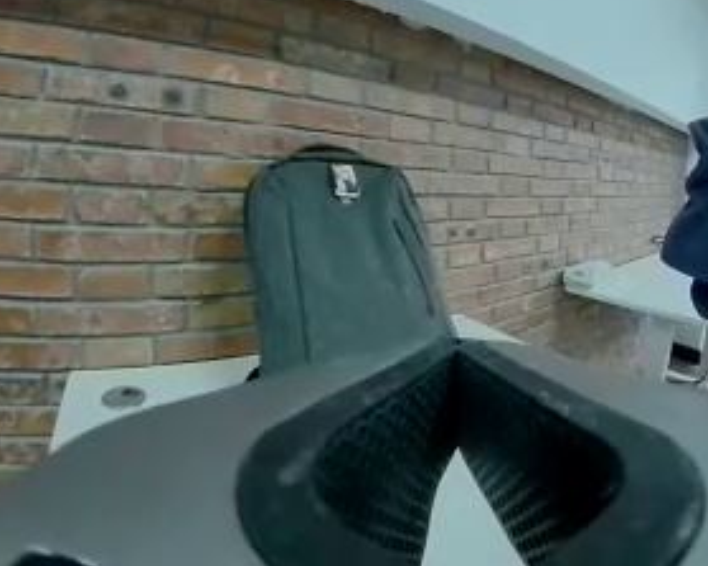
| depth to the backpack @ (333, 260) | 551 millimeters. |
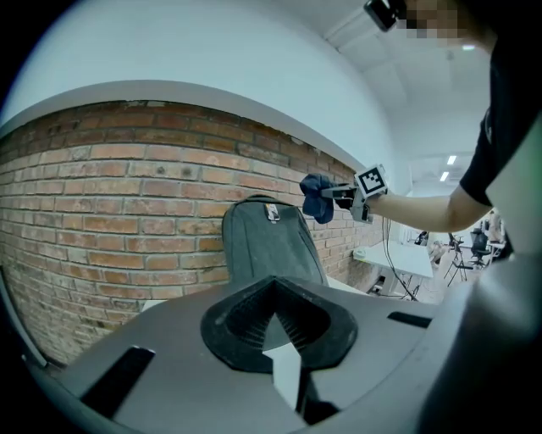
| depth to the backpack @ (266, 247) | 323 millimeters. |
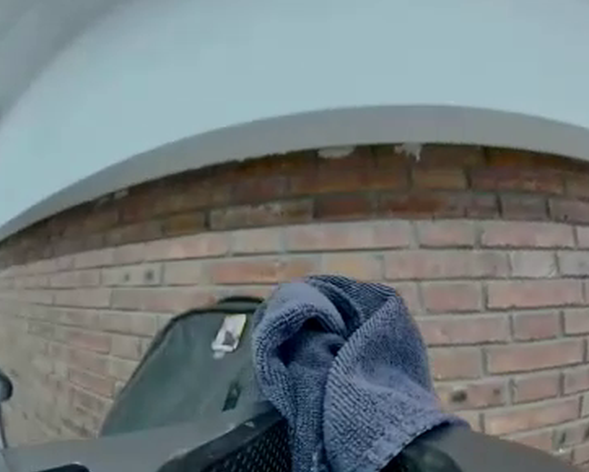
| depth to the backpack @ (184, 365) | 331 millimeters. |
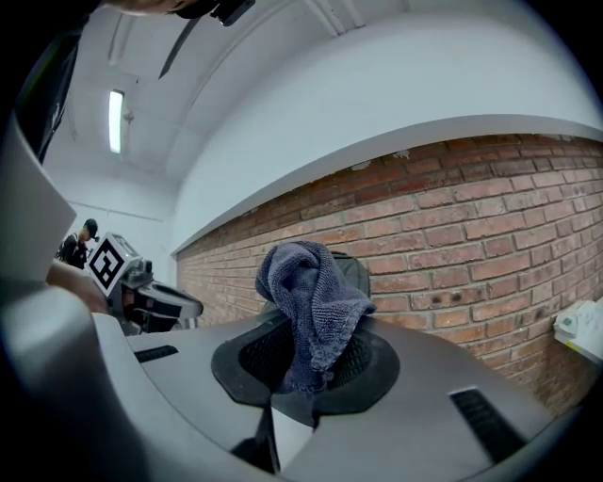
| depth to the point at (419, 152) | 361 millimeters. |
